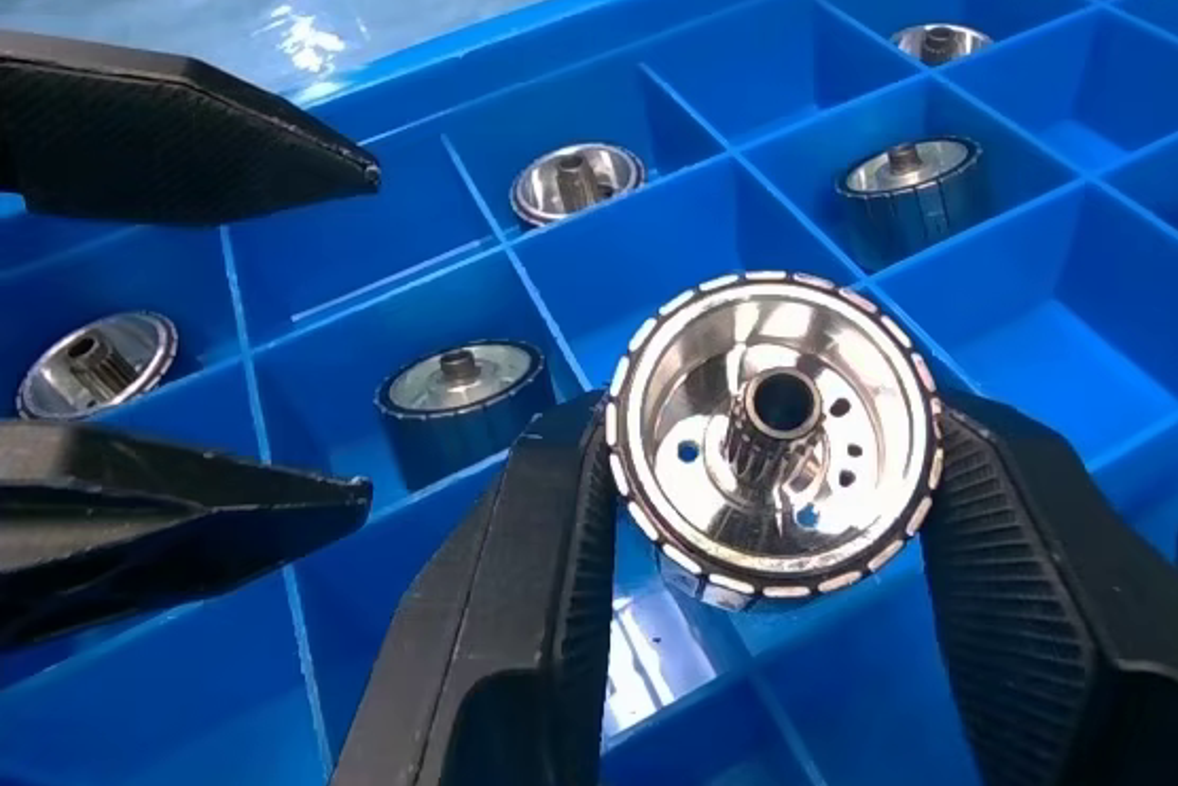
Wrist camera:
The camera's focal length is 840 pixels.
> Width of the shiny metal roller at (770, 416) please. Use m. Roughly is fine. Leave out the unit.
0.03
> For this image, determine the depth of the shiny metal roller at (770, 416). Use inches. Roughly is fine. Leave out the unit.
4
